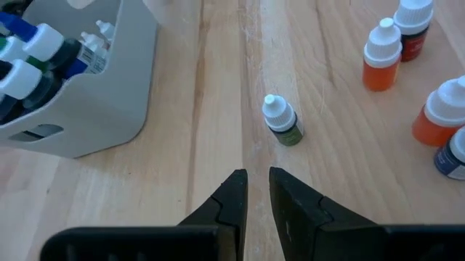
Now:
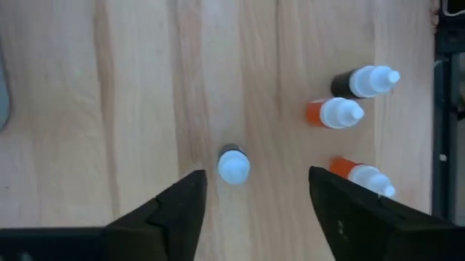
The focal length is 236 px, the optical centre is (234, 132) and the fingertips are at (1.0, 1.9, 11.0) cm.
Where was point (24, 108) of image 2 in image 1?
[151, 119]
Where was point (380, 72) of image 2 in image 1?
out of view
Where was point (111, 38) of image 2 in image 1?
[205, 70]
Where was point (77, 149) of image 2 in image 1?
[171, 142]
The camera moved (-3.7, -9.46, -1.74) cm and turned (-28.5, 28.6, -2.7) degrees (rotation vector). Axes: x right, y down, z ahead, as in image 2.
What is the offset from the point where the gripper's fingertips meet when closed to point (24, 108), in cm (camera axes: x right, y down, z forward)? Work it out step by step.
Match in image 1: (151, 119)
Lens distortion: small
Without the rotation = (151, 119) rotated by (28.5, -28.6, 2.7) degrees = (-75, -70)
Disparity in y = -70 − 108 = -178 px
Pixels from centre = -70 − 132 = -202 px
Depth = (focal length × move down − pixels from centre × move ahead) / disparity = (236 × (-9.46) − (-202) × (-1.74)) / (-178) = (-2232.56 − 351.48) / (-178) = -2584.04 / (-178) = 14.5 cm
Right of the camera ≈ -13.1 cm
Down from the camera ≈ -1.5 cm
Offset = (right, down, depth) − fingertips = (-13.1, -1.5, 14.5) − (1.0, 1.9, 11.0) = (-14.1, -3.4, 3.5) cm
Between the fingers? no
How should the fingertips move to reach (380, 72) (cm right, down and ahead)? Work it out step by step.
Match in image 1: out of view, so can't triangulate
Depth by eye ≈ 11.9 cm
Right of the camera = (x − centre x) × depth / focal length = (380 − 234) × 11.9 / 236 = 7.4 cm
Down from the camera = (y − centre y) × depth / focal length = (72 − 132) × 11.9 / 236 = -3.0 cm
Offset = (right, down, depth) − fingertips = (7.4, -3.0, 11.9) − (1.0, 1.9, 11.0) = (6.4, -4.9, 0.9) cm
Between the fingers? no
